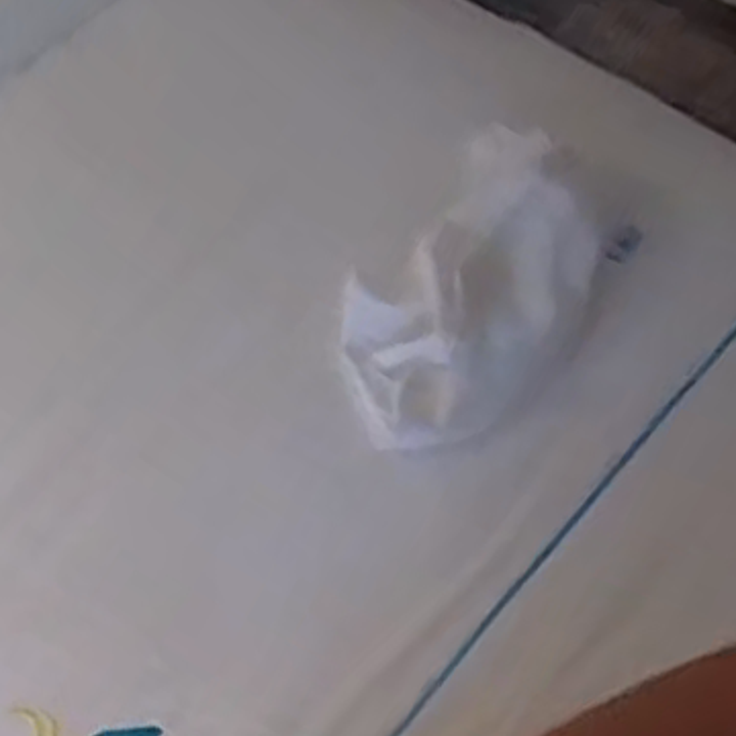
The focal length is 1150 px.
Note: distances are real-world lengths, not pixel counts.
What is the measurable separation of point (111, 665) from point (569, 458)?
41.8cm

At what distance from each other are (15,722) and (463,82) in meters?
0.725

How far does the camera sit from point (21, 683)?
2.821 ft

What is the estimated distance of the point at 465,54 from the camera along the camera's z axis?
1.182 m

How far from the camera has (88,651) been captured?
0.881 metres

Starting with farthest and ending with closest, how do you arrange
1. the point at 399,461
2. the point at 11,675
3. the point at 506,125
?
the point at 506,125 → the point at 399,461 → the point at 11,675

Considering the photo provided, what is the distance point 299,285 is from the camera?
1.006 metres

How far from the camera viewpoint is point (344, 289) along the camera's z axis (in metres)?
0.993

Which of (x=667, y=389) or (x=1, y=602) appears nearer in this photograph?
(x=1, y=602)

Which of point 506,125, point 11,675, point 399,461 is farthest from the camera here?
point 506,125

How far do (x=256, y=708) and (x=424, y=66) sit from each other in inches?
25.14

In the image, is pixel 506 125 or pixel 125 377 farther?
pixel 506 125

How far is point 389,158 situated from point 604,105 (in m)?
0.281

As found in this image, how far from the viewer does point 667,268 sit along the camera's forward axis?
3.492 feet

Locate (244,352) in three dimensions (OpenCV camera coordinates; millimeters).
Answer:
(-106, -13, 993)

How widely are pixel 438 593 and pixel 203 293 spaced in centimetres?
32.8

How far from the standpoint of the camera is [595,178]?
102.8 centimetres

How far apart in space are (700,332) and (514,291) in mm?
191

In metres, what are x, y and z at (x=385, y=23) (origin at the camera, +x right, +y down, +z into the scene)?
(0.018, -0.352, 1.191)

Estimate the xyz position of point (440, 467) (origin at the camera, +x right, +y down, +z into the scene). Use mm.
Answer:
(62, 84, 971)

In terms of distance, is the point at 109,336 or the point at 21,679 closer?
the point at 21,679

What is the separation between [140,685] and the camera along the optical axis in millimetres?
875

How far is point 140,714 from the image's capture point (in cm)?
86.6
